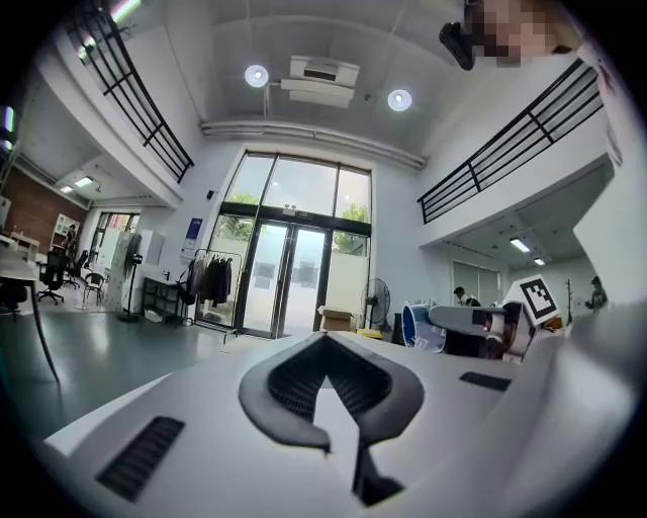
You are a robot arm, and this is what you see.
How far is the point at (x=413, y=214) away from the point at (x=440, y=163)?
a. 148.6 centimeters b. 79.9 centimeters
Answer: a
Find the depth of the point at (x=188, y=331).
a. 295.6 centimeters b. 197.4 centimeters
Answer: b
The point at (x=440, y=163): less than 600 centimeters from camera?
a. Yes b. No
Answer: a
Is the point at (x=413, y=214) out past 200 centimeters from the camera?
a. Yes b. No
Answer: a
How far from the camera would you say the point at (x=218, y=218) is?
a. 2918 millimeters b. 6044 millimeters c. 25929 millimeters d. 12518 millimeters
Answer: a
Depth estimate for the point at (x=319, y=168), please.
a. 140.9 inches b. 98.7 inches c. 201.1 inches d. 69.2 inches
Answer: a
